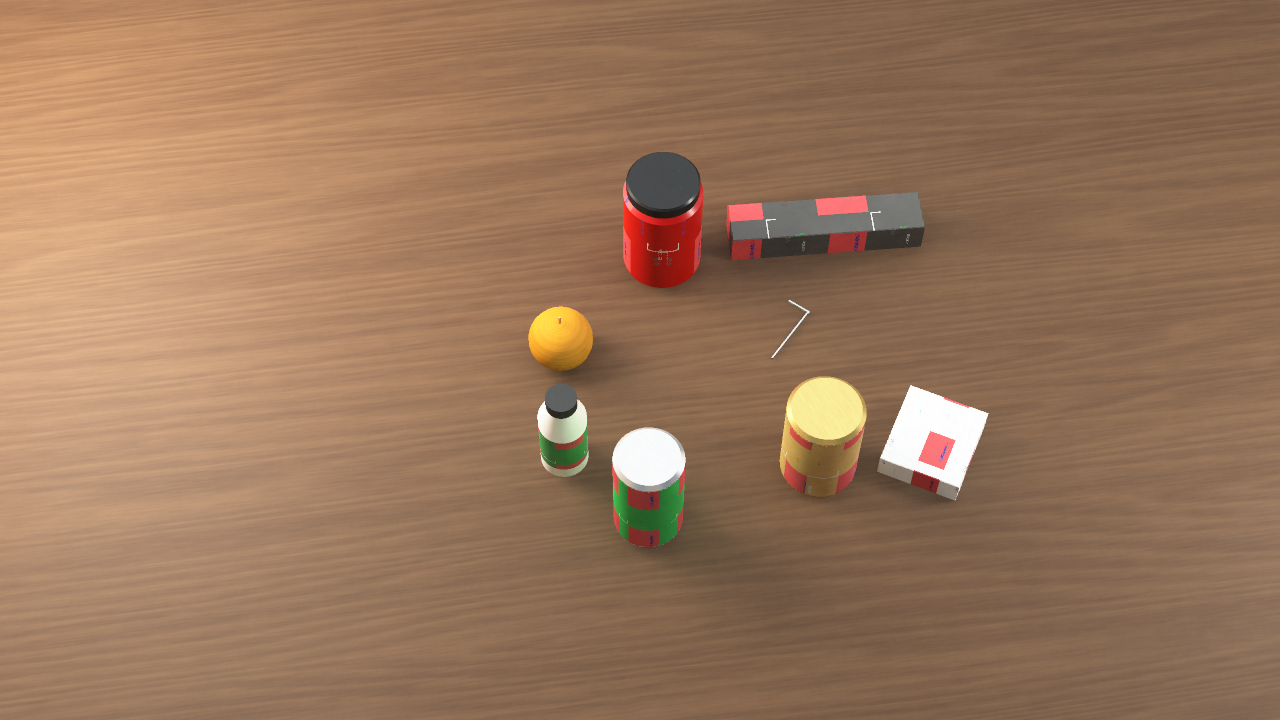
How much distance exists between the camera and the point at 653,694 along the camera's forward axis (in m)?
1.795

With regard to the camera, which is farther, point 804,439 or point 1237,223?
point 1237,223

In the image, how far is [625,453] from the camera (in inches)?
70.30

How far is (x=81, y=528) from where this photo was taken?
188.1 centimetres

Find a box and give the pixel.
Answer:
[825, 225]

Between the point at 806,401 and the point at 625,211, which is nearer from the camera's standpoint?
the point at 806,401

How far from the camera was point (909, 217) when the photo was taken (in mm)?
2027

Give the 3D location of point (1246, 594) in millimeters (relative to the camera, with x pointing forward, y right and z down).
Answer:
(1848, 567, 219)

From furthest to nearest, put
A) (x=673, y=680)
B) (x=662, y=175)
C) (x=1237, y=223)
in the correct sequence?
1. (x=1237, y=223)
2. (x=662, y=175)
3. (x=673, y=680)

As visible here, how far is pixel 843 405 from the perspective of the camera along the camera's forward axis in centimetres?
182.6

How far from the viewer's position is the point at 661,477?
1773 mm

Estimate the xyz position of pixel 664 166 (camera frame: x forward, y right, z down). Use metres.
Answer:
(1.935, 0.024, -0.189)

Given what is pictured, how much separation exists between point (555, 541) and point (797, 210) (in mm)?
435

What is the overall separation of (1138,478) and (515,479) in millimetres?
602

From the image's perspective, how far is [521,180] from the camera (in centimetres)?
209.5

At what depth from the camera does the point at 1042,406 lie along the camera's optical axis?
6.406 feet

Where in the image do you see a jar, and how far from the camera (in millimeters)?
[662,219], 1922 millimeters

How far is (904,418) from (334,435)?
55.5cm

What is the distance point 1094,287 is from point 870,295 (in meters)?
0.230
